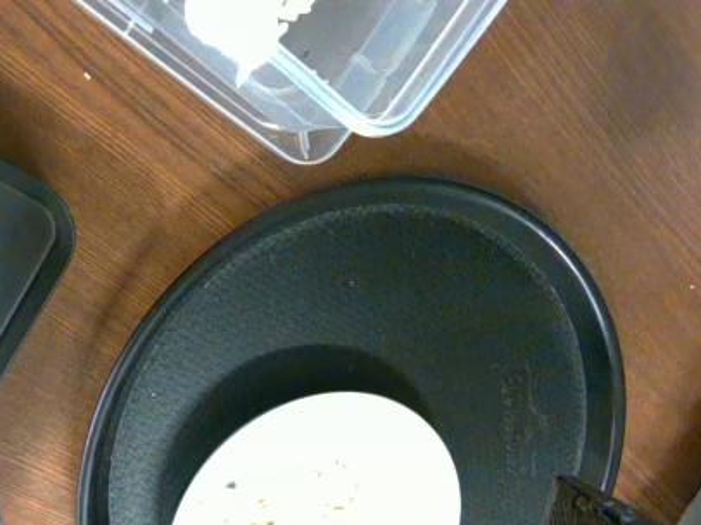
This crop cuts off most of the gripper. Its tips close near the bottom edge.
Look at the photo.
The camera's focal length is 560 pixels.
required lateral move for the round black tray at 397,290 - Right.
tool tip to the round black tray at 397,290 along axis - 23.8 cm.
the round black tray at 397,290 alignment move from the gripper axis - 7.2 cm right, then 6.5 cm down.
